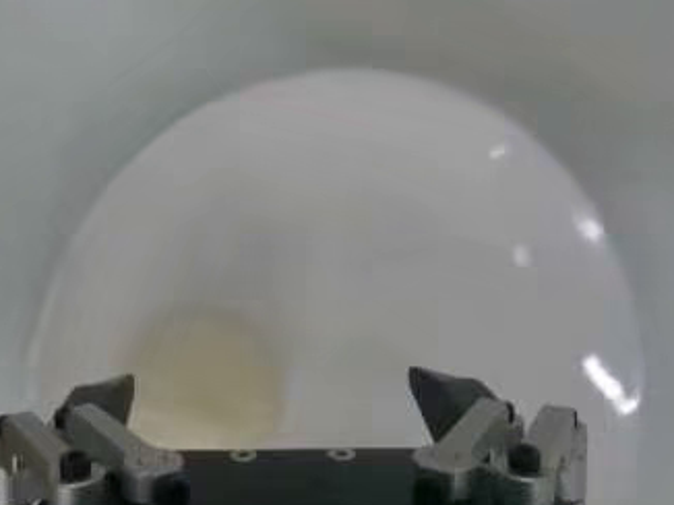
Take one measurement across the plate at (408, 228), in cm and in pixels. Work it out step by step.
Physical size ≈ 28.7 cm
Opposite edges: (76, 234), (631, 307)
Size in pixels = √((631 − 76)² + (307 − 234)²) = 560 px
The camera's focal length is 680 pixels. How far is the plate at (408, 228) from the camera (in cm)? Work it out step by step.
Depth = focal length × physical size ÷ size in pixels = 680 × 28.7 ÷ 560 = 34.9 cm
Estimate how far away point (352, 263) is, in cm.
35.0
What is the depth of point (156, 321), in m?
0.332
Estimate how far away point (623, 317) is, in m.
0.357
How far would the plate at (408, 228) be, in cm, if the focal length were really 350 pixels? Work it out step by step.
Depth = focal length × physical size ÷ size in pixels = 350 × 28.7 ÷ 560 = 17.9 cm
